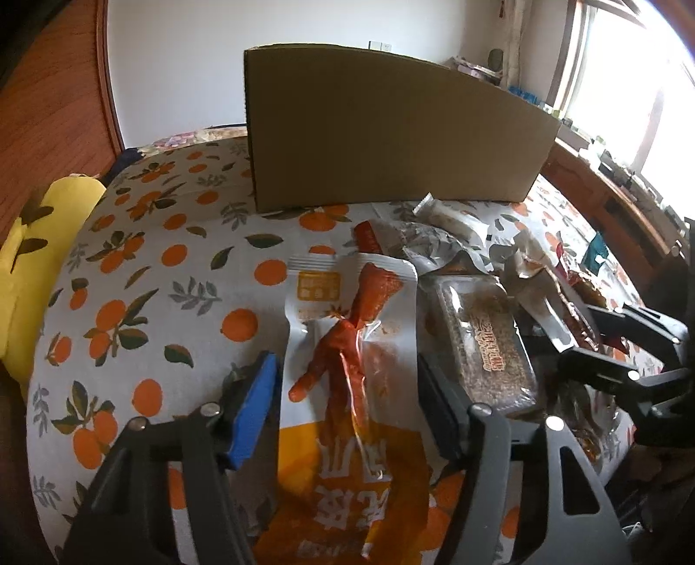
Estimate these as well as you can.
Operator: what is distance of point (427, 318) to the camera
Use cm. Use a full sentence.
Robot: Seen from the camera, point (427, 318) lies at a depth of 13.6 cm.
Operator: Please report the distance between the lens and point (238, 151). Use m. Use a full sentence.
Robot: The distance between the lens and point (238, 151) is 0.260 m.
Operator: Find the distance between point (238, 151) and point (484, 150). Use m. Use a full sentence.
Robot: The straight-line distance between point (238, 151) and point (484, 150) is 0.258 m.
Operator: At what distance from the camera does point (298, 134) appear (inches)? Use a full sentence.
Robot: The camera is separated from point (298, 134) by 5.8 in.
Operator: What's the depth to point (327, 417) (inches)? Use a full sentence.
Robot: The estimated depth of point (327, 417) from the camera is 3.8 in.
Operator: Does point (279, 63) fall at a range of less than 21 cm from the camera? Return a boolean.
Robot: True
